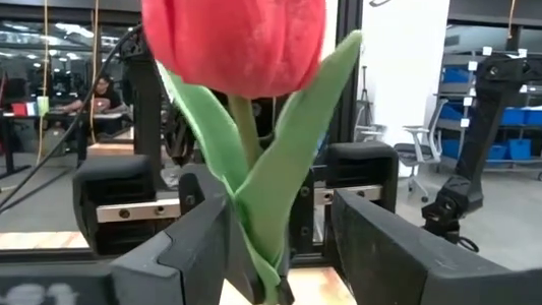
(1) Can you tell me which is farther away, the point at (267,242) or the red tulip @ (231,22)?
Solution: the point at (267,242)
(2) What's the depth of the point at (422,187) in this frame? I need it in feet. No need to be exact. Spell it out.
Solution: twelve feet
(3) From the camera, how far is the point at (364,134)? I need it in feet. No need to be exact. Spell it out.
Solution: fourteen feet
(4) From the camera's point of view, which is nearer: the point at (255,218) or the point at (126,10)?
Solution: the point at (255,218)
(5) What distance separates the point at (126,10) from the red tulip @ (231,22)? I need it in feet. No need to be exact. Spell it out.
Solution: fourteen feet
